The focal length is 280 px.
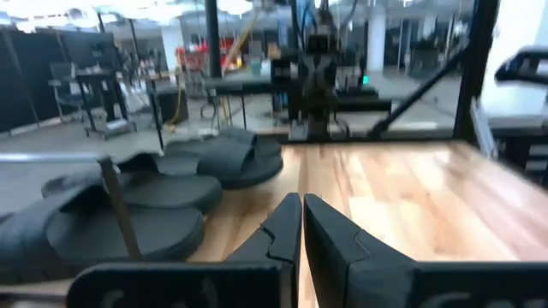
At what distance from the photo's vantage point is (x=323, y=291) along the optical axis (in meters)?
0.077

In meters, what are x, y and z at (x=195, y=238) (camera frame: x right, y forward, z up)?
(-0.098, 0.336, -0.099)

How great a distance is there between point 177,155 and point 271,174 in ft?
0.725

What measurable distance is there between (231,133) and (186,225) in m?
0.293

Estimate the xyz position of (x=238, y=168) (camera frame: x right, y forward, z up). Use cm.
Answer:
(-7.0, 51.2, -2.3)

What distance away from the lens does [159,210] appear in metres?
0.385

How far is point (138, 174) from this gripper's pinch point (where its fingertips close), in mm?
470

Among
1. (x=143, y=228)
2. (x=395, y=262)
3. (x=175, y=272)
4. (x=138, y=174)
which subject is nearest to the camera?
(x=175, y=272)

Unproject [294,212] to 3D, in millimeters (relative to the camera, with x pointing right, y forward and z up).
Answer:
(6, 85, -17)

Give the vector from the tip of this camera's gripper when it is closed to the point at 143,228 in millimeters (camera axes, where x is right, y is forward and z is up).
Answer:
(-177, 237, -71)

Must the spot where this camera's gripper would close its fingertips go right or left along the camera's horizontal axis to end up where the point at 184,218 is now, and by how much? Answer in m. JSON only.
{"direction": "left", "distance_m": 0.130}

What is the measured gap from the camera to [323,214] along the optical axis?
85mm

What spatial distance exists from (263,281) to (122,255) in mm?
315

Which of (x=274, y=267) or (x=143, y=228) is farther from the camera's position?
(x=143, y=228)

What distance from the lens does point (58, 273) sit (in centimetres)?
28.6

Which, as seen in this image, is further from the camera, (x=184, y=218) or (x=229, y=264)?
(x=184, y=218)

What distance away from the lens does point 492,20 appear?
0.605m

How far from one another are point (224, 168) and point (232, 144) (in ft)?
0.246

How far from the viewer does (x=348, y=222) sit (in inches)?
3.08

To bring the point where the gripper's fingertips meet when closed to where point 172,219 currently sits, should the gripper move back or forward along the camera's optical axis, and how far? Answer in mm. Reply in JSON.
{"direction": "forward", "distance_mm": 252}

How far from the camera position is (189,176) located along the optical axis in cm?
48.2

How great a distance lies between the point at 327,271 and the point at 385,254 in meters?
0.018

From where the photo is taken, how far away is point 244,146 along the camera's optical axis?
565mm

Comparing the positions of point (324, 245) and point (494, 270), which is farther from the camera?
point (324, 245)

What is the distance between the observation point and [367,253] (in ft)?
0.201

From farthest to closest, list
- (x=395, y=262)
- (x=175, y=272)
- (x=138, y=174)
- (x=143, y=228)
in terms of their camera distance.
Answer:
1. (x=138, y=174)
2. (x=143, y=228)
3. (x=395, y=262)
4. (x=175, y=272)
